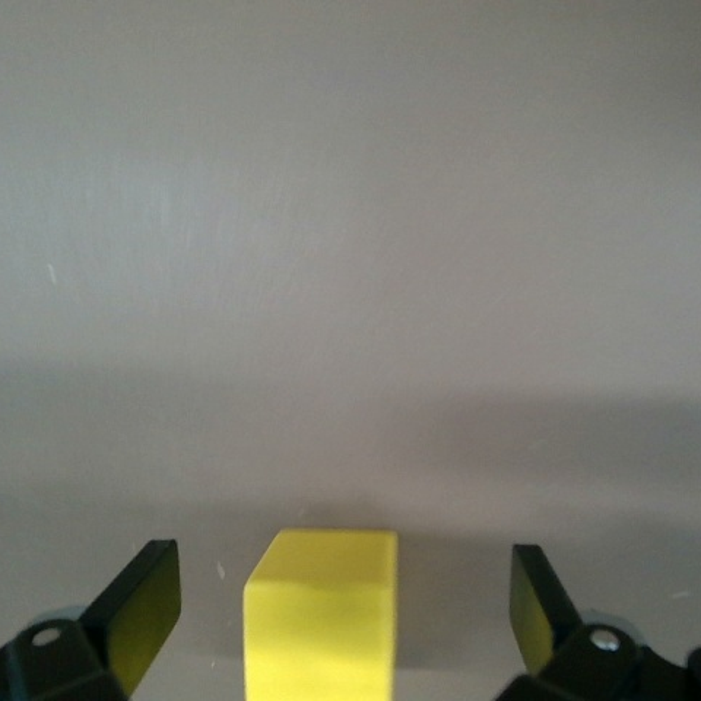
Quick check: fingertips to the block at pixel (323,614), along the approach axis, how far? Estimated 1.8 centimetres.
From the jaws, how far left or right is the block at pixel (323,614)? 1.0 centimetres left, roughly.
